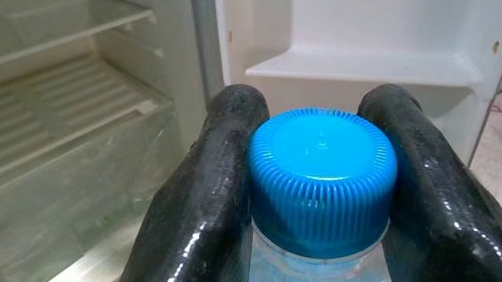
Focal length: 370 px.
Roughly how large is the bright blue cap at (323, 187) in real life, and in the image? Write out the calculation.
Actual span ~ 3.1 cm
Edge pixels: (323, 109), (323, 258)
Apparent span = 258 - 109 = 149 px
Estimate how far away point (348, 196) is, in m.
0.064
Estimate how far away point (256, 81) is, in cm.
52.1
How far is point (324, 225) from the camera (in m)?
0.065
